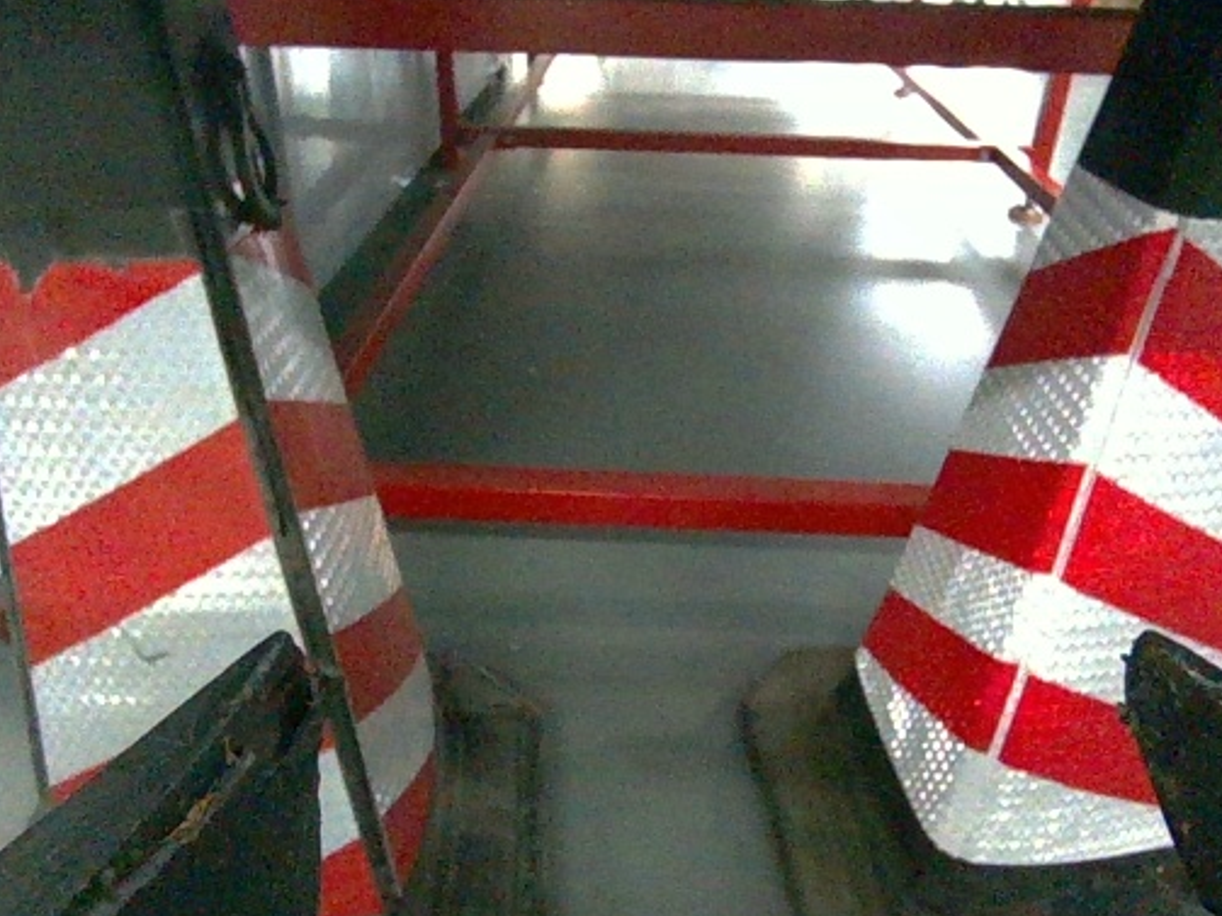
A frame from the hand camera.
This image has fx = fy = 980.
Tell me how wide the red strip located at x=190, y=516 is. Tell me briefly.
The real width of the red strip located at x=190, y=516 is roughly 5.4 cm.

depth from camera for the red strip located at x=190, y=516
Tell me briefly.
The distance between the lens and the red strip located at x=190, y=516 is 45.1 cm.

